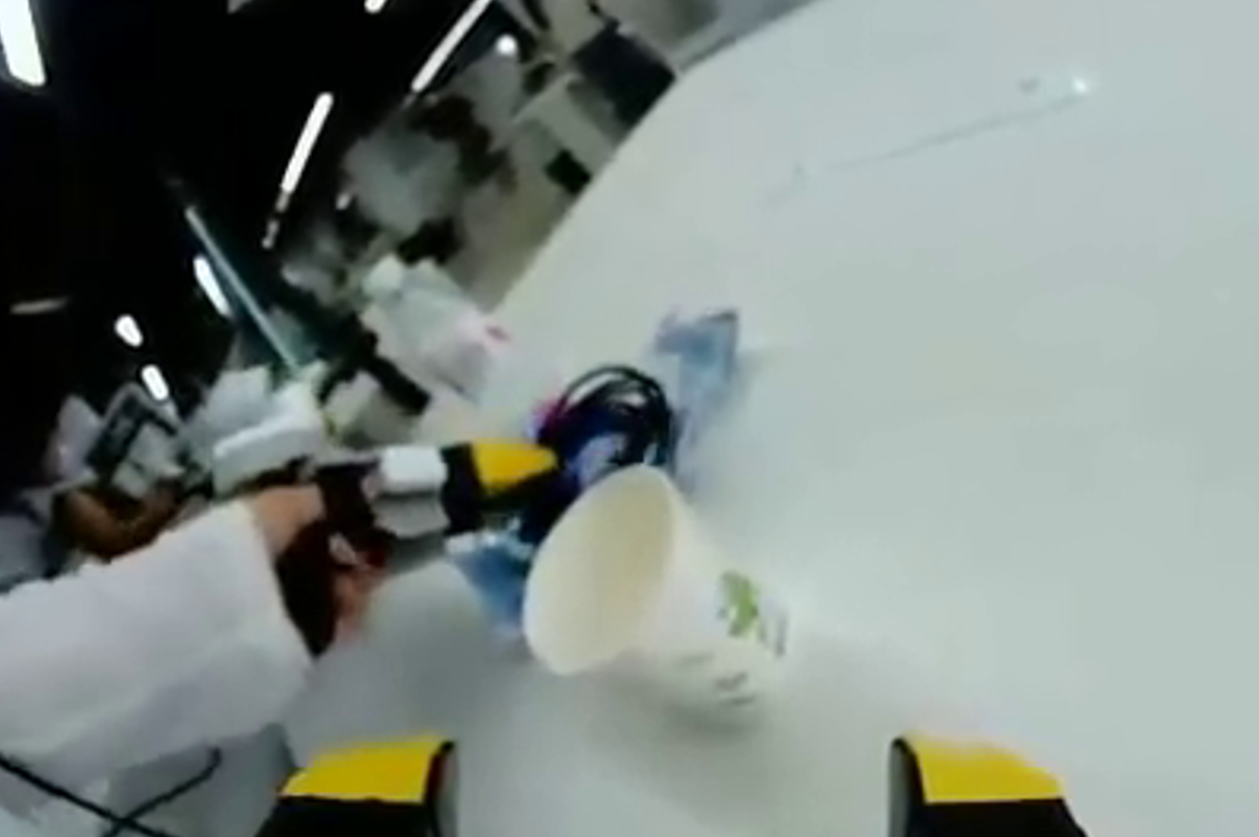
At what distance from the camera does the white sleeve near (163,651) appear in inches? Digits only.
9.0
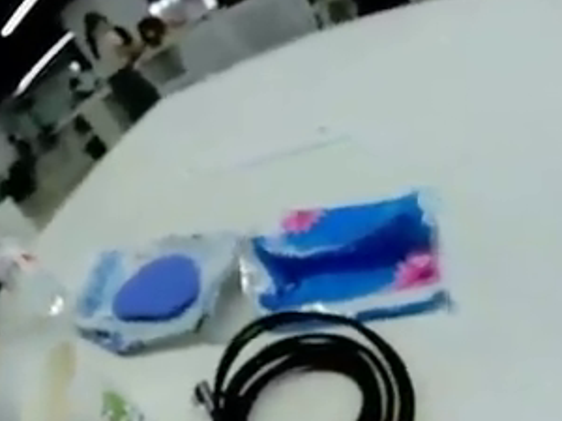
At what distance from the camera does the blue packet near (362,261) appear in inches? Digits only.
10.3
